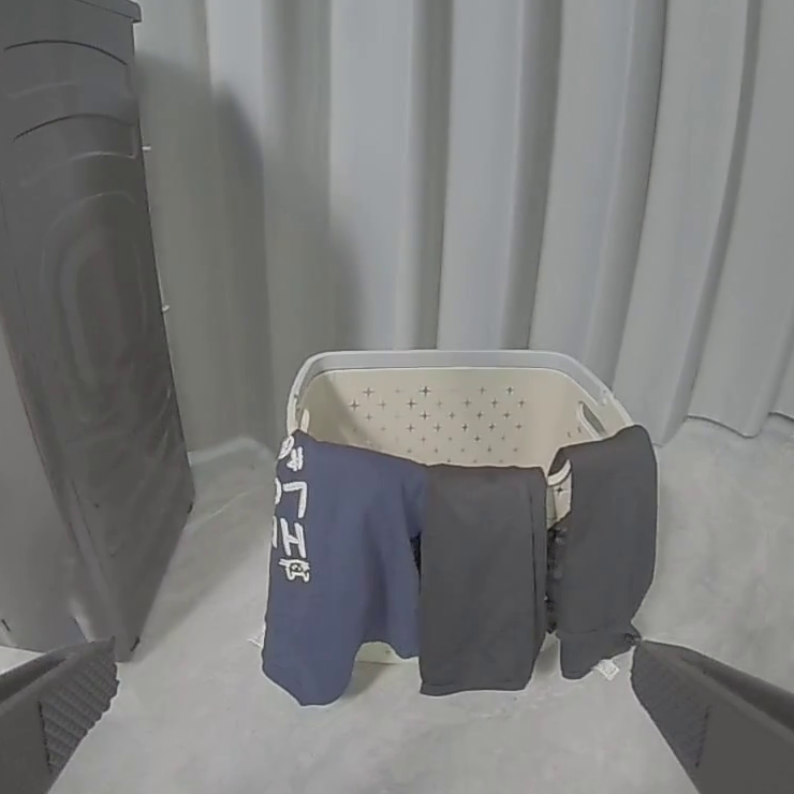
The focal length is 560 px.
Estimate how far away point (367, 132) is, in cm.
90.9
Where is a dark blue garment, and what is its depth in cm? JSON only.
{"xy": [348, 508], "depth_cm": 52.6}
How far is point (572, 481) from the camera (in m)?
0.535
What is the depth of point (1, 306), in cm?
44.8
